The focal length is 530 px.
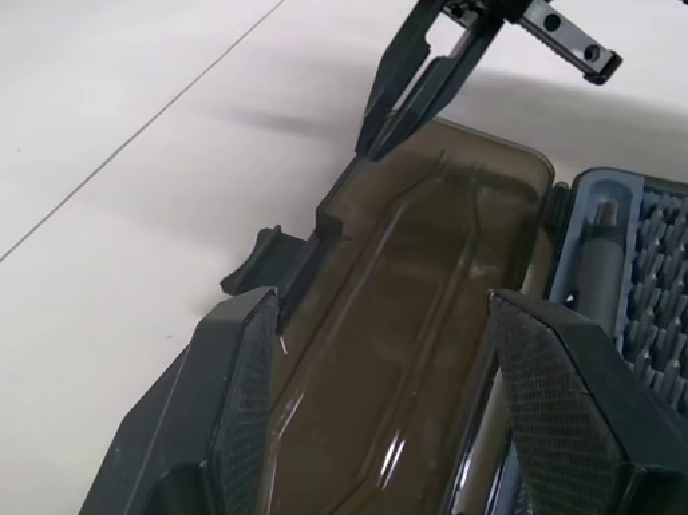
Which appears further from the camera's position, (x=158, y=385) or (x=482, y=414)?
(x=482, y=414)

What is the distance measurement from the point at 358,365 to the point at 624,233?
11.3cm

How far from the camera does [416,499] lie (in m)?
0.154

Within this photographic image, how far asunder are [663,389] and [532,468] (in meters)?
0.113

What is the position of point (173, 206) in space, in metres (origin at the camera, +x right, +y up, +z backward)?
(-0.081, 0.024, -0.251)

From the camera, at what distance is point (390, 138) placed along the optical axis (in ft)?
0.734

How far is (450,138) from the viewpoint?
0.259 m

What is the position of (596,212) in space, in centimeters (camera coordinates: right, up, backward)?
(9.9, 1.8, -21.0)

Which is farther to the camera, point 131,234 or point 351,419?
point 131,234

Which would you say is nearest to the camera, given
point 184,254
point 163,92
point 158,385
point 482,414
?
point 158,385

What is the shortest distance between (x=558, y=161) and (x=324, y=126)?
0.119 m

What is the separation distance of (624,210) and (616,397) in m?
0.167

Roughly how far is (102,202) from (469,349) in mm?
188

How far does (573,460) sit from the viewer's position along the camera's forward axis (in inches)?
2.72

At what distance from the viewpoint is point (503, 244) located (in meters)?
0.217

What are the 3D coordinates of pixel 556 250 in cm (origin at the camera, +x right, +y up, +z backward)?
(7.9, 0.3, -20.0)

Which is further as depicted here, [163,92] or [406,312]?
[163,92]

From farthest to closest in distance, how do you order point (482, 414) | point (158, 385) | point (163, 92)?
point (163, 92) → point (482, 414) → point (158, 385)

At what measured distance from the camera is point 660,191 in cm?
21.7

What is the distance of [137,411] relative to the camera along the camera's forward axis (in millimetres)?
66

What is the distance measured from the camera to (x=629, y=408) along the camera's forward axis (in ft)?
0.210

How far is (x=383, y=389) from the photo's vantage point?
0.575ft

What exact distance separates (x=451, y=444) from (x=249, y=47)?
0.972ft
